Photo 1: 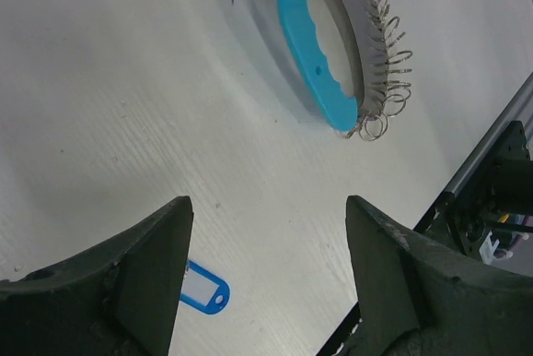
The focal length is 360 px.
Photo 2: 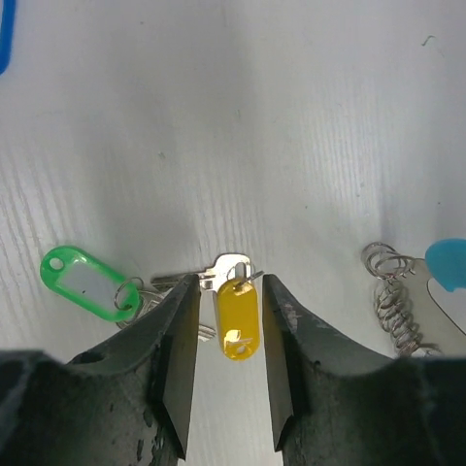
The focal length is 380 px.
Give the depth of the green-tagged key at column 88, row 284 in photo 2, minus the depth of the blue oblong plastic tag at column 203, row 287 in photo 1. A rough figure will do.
-4 cm
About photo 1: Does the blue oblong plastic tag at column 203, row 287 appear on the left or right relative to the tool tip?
left
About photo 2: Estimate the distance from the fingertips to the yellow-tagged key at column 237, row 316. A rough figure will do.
6 cm
